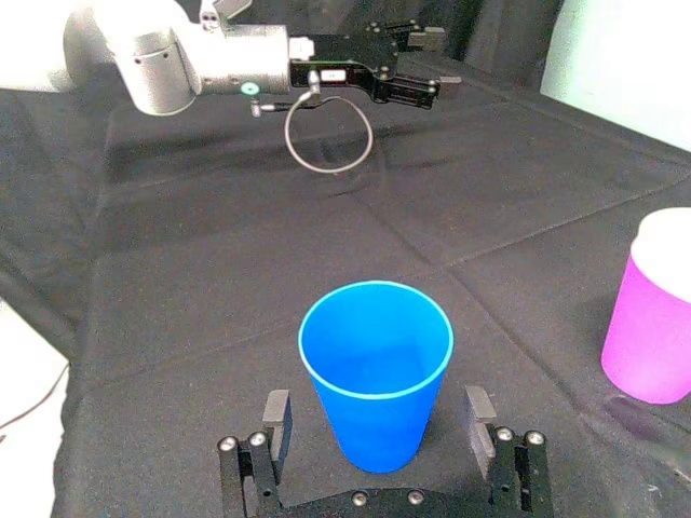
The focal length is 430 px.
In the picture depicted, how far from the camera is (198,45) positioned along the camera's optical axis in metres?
0.349

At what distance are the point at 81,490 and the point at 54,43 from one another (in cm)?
32.3

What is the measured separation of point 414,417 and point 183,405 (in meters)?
0.147

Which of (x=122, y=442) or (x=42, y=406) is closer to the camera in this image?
(x=122, y=442)

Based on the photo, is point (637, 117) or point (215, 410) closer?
point (215, 410)

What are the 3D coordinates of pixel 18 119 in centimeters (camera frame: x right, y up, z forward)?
(-58.5, 26.0, 74.5)

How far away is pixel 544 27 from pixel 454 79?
0.539m

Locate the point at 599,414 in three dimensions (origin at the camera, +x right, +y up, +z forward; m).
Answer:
(0.136, -0.081, 0.230)

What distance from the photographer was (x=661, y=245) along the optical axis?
0.638 ft

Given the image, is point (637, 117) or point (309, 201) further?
point (637, 117)

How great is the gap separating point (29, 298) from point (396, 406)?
43.32 inches

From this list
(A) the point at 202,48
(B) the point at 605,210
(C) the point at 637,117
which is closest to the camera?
(A) the point at 202,48

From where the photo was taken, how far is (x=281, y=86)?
376mm

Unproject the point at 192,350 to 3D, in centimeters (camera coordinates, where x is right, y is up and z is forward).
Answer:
(-10.4, -5.6, 28.2)

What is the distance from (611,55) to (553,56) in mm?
143

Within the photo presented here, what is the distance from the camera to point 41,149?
2.569 ft

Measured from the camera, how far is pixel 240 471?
0.475ft

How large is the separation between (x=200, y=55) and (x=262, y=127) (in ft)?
0.739

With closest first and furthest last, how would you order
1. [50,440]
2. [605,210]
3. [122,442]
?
[122,442] < [605,210] < [50,440]

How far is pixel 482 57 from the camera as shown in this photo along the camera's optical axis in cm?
88.0

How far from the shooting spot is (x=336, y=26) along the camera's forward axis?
769mm

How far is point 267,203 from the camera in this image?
1.385 ft

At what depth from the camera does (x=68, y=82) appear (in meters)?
0.347
